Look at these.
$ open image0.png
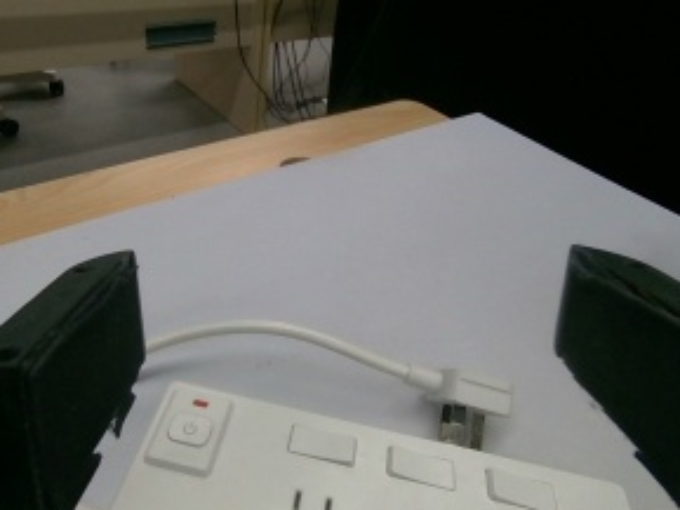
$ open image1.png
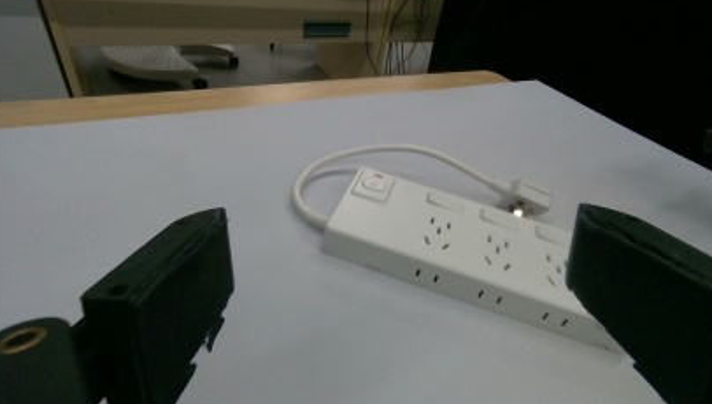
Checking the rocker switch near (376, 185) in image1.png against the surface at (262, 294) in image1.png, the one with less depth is the surface at (262, 294) in image1.png.
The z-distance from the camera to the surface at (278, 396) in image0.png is 0.27 meters.
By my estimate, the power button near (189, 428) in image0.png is 0.22 meters from the camera.
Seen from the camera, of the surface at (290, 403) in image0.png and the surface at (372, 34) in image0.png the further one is the surface at (372, 34) in image0.png.
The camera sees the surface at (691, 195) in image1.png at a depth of 0.44 meters.
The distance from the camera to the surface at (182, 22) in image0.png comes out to 1.34 meters.
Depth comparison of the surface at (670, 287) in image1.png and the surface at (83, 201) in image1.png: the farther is the surface at (83, 201) in image1.png.
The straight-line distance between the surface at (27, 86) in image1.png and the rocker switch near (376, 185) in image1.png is 1.26 meters.
